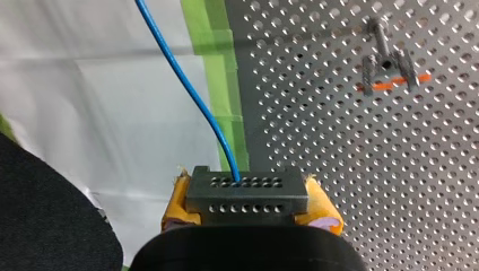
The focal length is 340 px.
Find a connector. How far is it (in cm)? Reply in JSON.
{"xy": [246, 192], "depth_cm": 11.3}
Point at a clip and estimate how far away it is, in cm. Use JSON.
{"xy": [389, 63], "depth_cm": 24.6}
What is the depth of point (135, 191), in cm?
58.6
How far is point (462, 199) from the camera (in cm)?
40.8
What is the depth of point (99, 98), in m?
0.494
